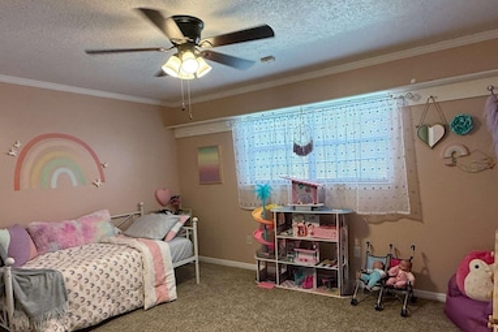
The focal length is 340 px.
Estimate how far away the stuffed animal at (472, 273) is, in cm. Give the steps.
Edge pixels: (475, 250), (475, 300)
Physical size ≈ 36.7 cm
Size in the image = 300 − 250 = 50 px
Depth = focal length × physical size ÷ size in the image = 340 × 36.7 ÷ 50 = 249.6 cm
